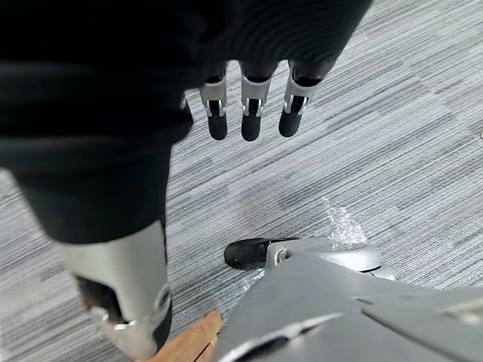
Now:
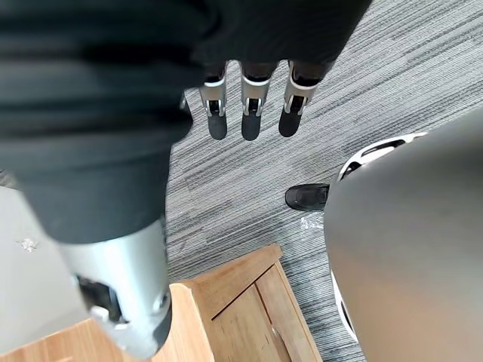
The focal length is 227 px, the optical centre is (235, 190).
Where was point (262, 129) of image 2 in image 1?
[200, 182]
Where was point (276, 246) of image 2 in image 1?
[215, 316]
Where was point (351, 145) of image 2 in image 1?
[285, 199]
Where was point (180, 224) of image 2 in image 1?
hidden
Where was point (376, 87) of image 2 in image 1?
[303, 148]
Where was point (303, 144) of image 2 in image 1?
[241, 198]
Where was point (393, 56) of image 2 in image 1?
[316, 122]
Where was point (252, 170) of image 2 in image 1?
[189, 226]
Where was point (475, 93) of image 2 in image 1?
[385, 155]
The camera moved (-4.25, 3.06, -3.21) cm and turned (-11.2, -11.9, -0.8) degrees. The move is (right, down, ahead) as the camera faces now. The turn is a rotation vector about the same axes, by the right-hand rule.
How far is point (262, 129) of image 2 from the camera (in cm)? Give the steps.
In image 1: (200, 182)
Lens distortion: small
Without the rotation = (200, 182) rotated by (11.2, 11.9, 0.8) degrees = (248, 137)
Disparity in x = 248 - 262 = -14 px
Pixels from centre = 248 - 235 = 13 px
Depth = (focal length * move right - pixels from centre * move ahead) / disparity = (227 * (-4.25) - 13 * (-3.21)) / (-14) = (-964.75 - (-41.73)) / (-14) = -923.02 / (-14) = 65.9 cm
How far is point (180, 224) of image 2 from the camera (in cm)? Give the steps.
In image 1: hidden, so can't triangulate
Depth ≈ 72.7 cm
